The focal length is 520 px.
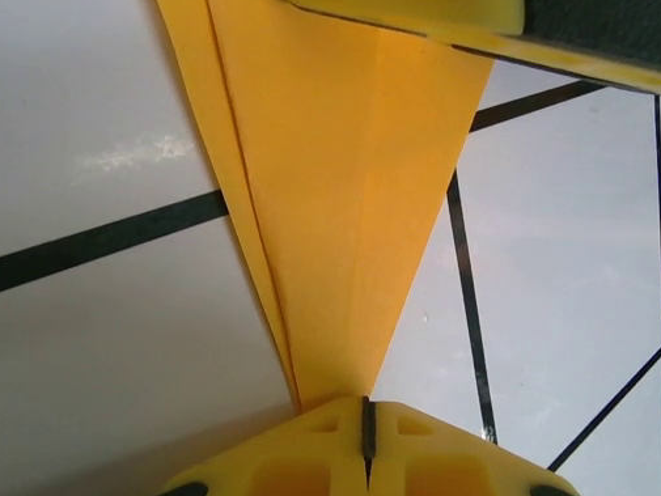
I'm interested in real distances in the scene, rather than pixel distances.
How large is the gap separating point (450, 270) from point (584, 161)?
58 millimetres

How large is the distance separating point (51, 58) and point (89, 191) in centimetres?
1.6

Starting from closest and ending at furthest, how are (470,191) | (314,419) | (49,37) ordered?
(49,37), (314,419), (470,191)

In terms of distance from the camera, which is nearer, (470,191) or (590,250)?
(470,191)

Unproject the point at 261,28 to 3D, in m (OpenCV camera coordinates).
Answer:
(-0.010, -0.032, 0.076)

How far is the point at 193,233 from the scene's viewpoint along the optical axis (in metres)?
0.08

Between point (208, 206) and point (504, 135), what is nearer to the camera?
point (208, 206)

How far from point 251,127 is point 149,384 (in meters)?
0.04

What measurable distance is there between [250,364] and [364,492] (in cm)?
3.0

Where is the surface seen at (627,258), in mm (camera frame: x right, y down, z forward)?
(93, 3, 156)

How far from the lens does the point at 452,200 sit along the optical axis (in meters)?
0.11

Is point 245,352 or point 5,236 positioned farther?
point 245,352

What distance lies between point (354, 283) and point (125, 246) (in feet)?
0.13

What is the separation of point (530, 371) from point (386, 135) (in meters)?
0.08

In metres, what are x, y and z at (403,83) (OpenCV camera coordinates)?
(0.013, -0.030, 0.093)

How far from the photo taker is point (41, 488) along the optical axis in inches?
2.69

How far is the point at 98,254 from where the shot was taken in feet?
0.23

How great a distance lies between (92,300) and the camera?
69mm

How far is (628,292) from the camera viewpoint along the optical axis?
0.522ft

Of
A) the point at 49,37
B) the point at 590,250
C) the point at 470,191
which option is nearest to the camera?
the point at 49,37

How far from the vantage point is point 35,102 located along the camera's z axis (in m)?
0.06

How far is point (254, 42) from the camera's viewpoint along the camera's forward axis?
0.08m

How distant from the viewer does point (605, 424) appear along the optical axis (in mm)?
159
